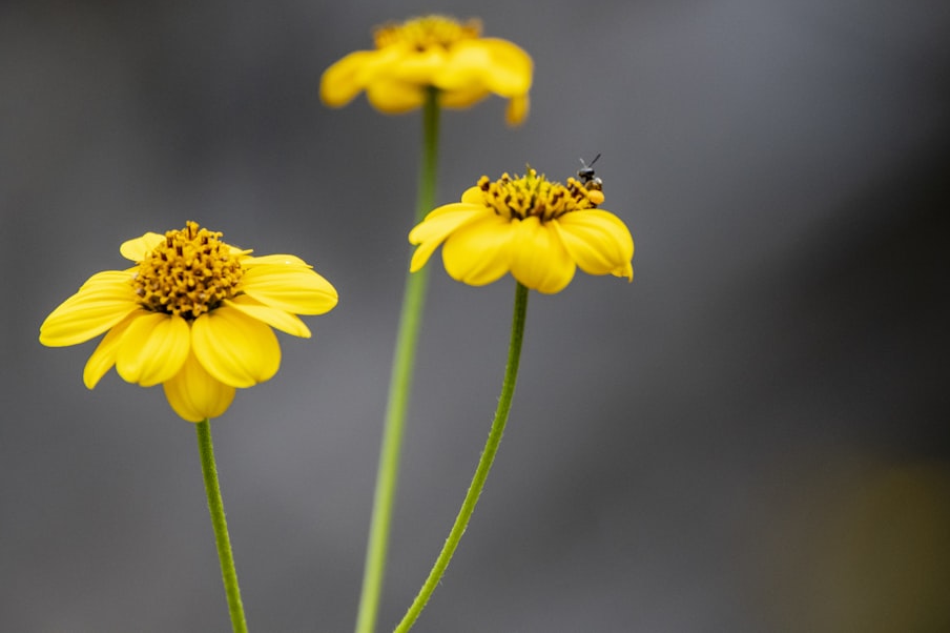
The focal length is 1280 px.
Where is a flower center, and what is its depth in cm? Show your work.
Position in the image: (537, 196)
Endpoints: (481, 192), (604, 199)
Size in pixels = sqrt((604 - 481)**2 + (199 - 192)**2) = 123 px
Real size ~ 1.3 cm
Depth = focal length * real size / size in pixels = 1280 * 1.3 / 123 = 13.5 cm
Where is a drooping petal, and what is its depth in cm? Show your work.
Position in the image: (89, 310)
Endpoints: (40, 342), (130, 285)
Size in pixels = sqrt((130 - 40)**2 + (342 - 285)**2) = 107 px
Real size ~ 1.1 cm
Depth = focal length * real size / size in pixels = 1280 * 1.1 / 107 = 13.2 cm
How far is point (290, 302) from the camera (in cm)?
13.3
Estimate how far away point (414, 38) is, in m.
0.149
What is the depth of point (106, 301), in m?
0.134
